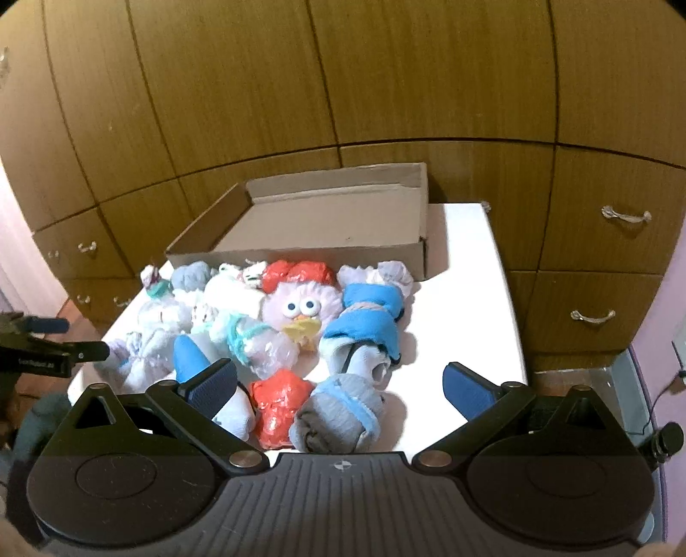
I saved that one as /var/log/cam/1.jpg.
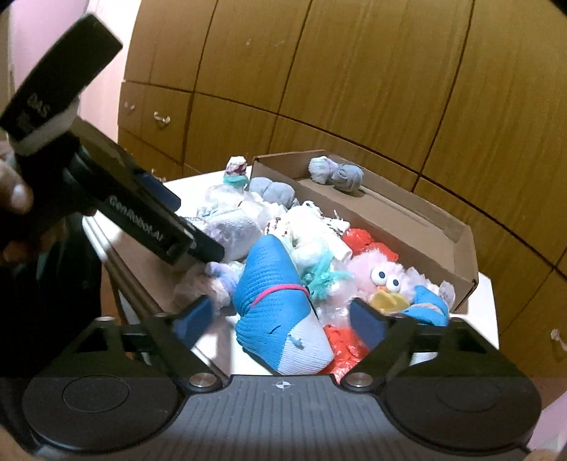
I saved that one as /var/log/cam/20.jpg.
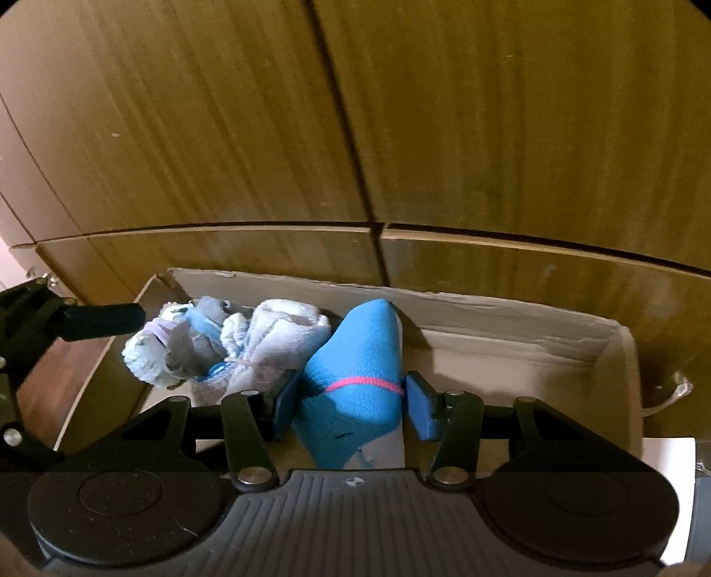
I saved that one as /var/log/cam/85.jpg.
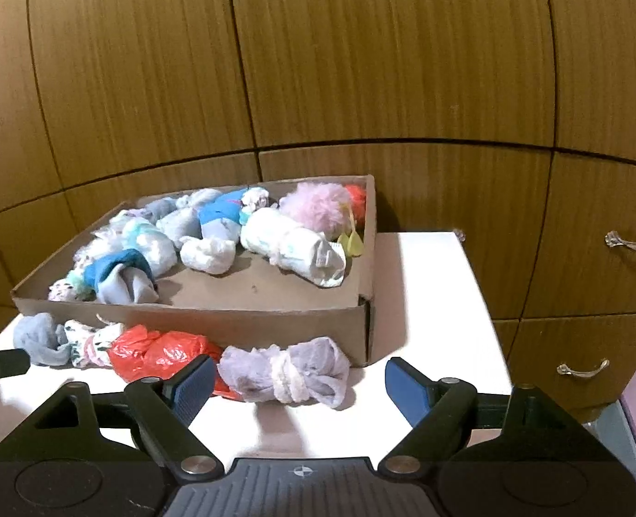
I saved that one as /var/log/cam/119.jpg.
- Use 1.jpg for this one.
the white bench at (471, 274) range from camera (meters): 0.31
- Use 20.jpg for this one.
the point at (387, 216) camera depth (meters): 0.44
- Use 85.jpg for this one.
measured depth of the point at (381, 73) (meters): 0.08
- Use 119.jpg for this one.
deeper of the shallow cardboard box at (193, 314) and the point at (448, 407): shallow cardboard box at (193, 314)
